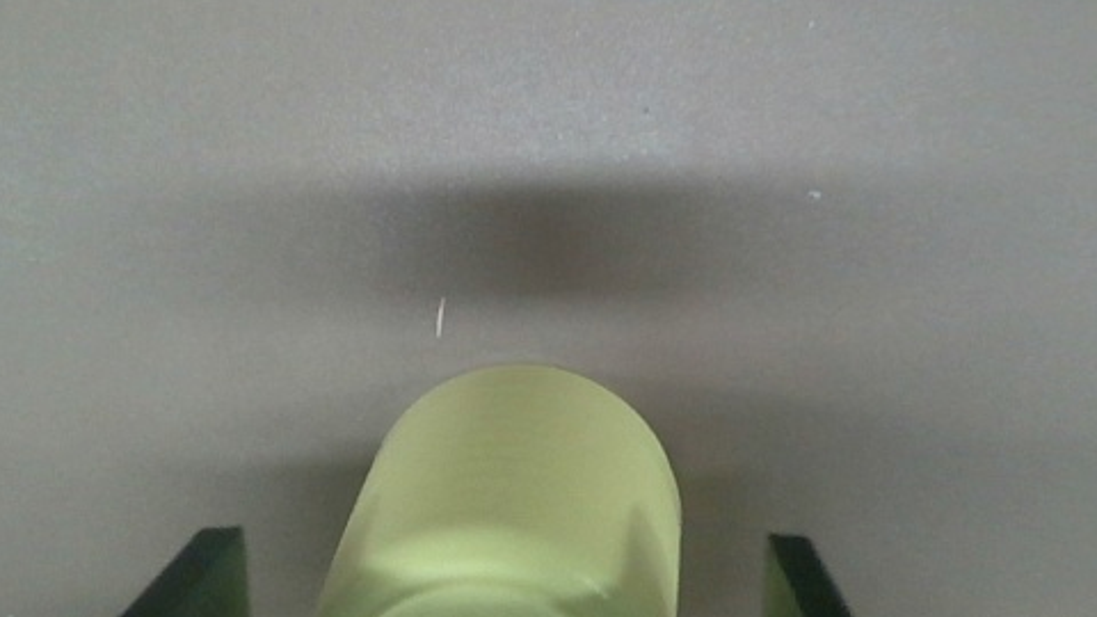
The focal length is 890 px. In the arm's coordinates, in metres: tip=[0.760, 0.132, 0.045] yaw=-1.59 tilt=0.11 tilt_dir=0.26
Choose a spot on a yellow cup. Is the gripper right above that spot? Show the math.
Yellow cup: at (499, 588)
Going straight down, the gripper lands at: (514, 556)
Gap right in the image ≈ 0.002 m
Gap up in the image ≈ 0.009 m, ignoring height (the point only appears below the landing spot because of the viewpoint)
Image right, in the arm's axes = (cos(yaw), sin(yaw)) = (cos(-1.59), sin(-1.59)) = (-0.019, -1.000)
Image up, in the arm's axes = (-sin(yaw), cos(yaw)) = (1.000, -0.019)
Move = gap right * image right + gap up * image up = 0.002 * (-0.019, -1.000) + 0.009 * (1.000, -0.019) = (0.009, -0.002) m
New position = tip + move = (0.760, 0.132) + (0.009, -0.002) = (0.769, 0.130) m
Length of the move = sqrt(0.009^2 + (-0.002)^2) = 0.009 m
Lined up (within 0.02 m)? 0.009 < 0.02, so yes
